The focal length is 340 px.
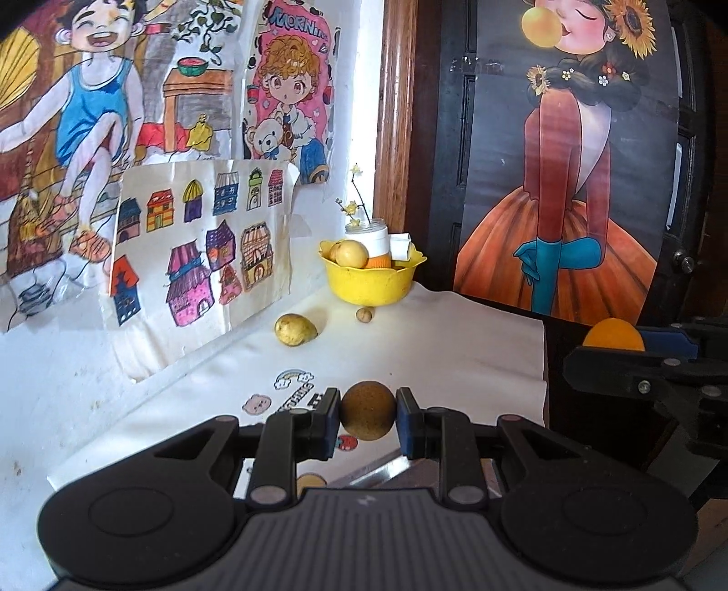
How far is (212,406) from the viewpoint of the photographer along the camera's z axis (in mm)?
396

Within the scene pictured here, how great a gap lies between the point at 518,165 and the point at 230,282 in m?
0.753

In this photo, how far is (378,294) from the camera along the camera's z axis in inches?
25.33

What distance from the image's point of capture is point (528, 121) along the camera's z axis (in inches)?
27.55

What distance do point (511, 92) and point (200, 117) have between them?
29.78 inches

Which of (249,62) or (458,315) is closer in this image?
(249,62)

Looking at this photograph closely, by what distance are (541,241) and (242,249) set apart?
75.1cm

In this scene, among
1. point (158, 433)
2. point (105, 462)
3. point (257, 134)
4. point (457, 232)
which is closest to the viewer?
point (105, 462)

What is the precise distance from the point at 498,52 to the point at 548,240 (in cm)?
54.2

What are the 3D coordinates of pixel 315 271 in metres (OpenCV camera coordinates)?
(-0.112, -0.095, 0.718)

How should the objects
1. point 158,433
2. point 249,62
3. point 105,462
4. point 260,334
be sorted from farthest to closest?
point 260,334, point 249,62, point 158,433, point 105,462

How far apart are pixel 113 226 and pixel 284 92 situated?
36.2 centimetres

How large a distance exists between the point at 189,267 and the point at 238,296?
109 millimetres

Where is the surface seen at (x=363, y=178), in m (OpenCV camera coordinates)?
(-0.008, -0.313, 0.727)

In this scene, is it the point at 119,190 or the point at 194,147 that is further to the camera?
the point at 194,147

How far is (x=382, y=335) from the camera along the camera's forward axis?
58.6 centimetres

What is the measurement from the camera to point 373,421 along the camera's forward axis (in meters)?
0.135

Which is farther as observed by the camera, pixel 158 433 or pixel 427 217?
pixel 427 217

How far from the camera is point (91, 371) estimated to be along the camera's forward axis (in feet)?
0.976

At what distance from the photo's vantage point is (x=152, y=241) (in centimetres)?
34.1

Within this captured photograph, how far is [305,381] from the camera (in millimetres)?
464

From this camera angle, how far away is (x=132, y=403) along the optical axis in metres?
0.358

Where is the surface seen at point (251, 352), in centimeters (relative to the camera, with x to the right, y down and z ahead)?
(-18.4, 5.8, 51.5)
